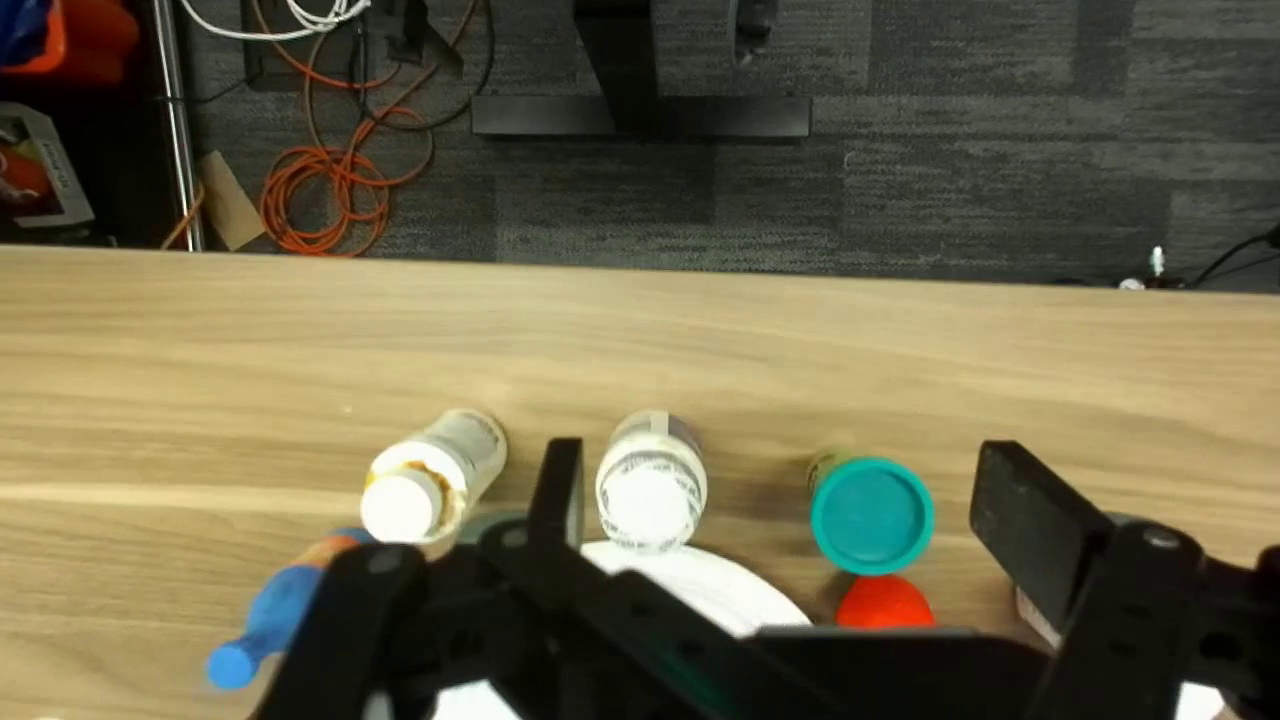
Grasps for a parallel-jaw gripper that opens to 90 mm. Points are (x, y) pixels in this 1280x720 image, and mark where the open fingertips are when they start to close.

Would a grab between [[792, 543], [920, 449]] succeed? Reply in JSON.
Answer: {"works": true}

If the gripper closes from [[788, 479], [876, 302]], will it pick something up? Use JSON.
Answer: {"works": false, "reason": "finger_hits_object"}

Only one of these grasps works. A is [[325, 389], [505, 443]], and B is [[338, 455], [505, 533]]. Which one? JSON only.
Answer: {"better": "B", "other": "slips"}

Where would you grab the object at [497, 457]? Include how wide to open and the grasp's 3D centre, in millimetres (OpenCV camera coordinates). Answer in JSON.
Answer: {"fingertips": [[396, 562], [467, 388]], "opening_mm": 80, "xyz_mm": [-86, 46, 299]}

